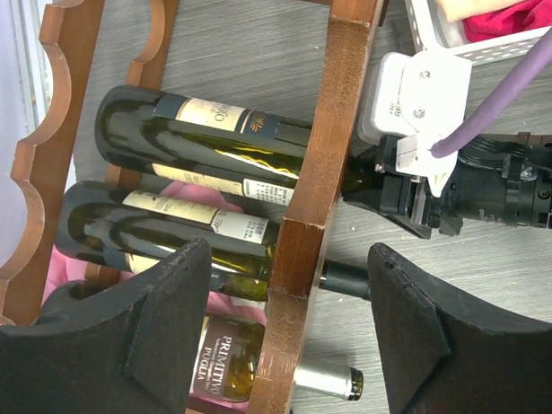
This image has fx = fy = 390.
Question: Measuring the wine bottle near 124,229's sideways offset from the gripper along the camera's left-to-right axis, is it positive or negative?
Answer: negative

Question: If you faced the camera, which of your ears, left or right, would be farther from the scalloped rail near 74,14?
Answer: left

